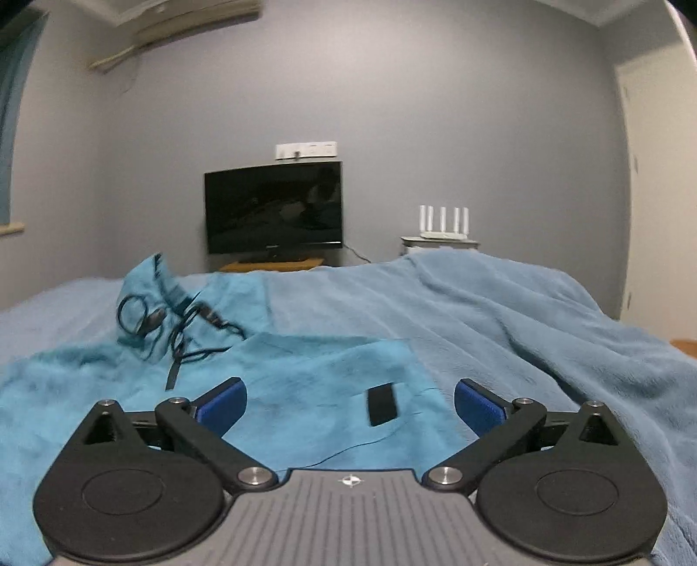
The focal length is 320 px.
Query: how about the bed at (544, 330), is it farther than 100 centimetres from the camera
(1) No
(2) Yes
Result: 1
Query: Is pixel (115, 138) nearer the camera than the jacket at (304, 392) is?
(1) Yes
(2) No
Result: 2
Query: Which of pixel (205, 296) and pixel (585, 274) is at the greater distance from the camera?
(1) pixel (205, 296)
(2) pixel (585, 274)
Result: 2
